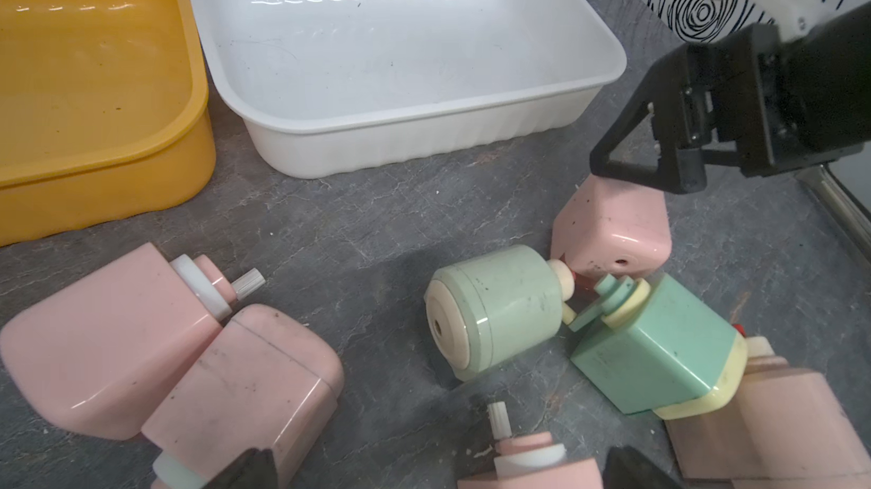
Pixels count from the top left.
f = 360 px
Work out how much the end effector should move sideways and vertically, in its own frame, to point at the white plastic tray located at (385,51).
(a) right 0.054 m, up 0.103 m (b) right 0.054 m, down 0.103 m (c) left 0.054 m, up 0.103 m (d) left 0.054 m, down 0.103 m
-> c
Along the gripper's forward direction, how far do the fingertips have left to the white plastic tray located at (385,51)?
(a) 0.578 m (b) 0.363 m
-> b
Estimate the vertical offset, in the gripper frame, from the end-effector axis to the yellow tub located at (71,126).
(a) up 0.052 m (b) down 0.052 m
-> a
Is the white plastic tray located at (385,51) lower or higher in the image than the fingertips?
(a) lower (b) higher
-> b
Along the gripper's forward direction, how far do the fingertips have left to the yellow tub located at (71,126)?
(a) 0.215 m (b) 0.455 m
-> a
